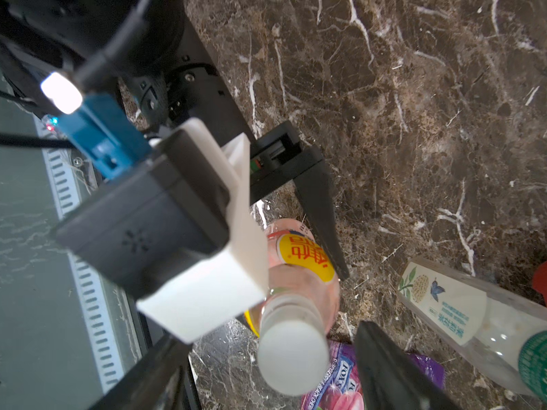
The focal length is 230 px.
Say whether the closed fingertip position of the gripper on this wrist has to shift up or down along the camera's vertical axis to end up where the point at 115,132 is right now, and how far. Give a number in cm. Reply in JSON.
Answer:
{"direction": "up", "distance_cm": 6.8}

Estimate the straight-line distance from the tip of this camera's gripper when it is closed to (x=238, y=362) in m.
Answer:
0.271

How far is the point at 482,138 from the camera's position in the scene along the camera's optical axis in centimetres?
28.8

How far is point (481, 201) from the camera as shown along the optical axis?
0.288 m

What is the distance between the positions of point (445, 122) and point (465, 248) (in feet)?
0.496

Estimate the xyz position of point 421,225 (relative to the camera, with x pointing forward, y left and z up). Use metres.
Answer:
(0.294, -0.190, -0.024)

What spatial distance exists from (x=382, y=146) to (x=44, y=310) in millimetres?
522

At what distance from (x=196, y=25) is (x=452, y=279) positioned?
417 millimetres

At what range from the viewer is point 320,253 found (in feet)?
0.463

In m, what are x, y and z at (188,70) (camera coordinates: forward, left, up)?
(0.136, 0.050, 0.074)

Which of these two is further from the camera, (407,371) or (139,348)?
(139,348)

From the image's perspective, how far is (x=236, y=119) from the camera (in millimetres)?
143

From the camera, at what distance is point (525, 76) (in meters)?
0.283

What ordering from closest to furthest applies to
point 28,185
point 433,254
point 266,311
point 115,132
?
1. point 115,132
2. point 266,311
3. point 433,254
4. point 28,185

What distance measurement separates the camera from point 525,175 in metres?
0.284

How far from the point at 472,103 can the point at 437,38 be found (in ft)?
0.293

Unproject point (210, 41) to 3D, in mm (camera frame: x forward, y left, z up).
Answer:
(316, 87, 210)

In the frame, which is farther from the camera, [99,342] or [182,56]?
[99,342]

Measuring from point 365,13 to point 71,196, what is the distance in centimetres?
46.8

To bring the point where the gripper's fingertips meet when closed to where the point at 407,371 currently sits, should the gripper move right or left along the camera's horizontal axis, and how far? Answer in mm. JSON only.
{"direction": "right", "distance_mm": 38}

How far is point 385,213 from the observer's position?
29.8cm

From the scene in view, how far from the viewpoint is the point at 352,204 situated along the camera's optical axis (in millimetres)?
301

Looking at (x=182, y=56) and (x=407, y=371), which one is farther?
(x=182, y=56)

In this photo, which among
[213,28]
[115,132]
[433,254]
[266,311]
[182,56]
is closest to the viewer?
[115,132]

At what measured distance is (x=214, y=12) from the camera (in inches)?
12.40

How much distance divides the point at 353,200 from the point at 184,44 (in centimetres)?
24.3

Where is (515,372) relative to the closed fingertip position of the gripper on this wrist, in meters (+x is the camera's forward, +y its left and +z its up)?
(0.054, -0.157, -0.052)
